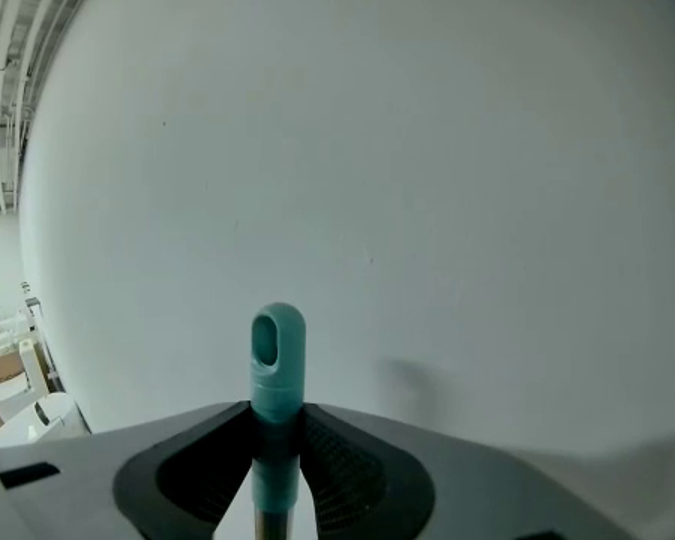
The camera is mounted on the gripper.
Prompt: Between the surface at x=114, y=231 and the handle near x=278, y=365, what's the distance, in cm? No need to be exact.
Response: Roughly 26 cm in a straight line.

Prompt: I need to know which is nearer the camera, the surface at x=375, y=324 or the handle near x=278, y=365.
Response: The closer one is the handle near x=278, y=365.

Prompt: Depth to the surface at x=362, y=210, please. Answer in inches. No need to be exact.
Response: Somewhere near 4 in.

